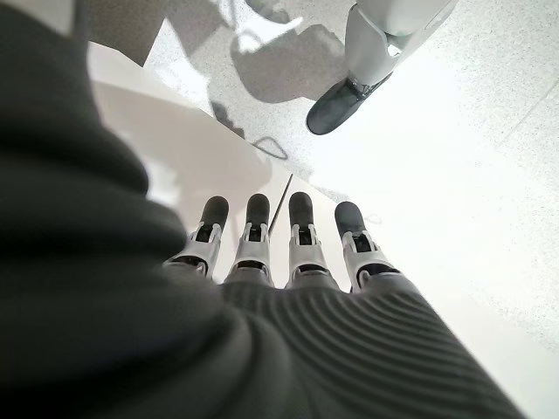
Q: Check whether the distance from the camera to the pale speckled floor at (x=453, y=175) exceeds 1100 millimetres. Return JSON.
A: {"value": false}
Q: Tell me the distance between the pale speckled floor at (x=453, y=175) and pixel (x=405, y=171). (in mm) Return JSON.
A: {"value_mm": 82}
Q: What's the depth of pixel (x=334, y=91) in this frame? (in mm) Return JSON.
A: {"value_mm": 441}
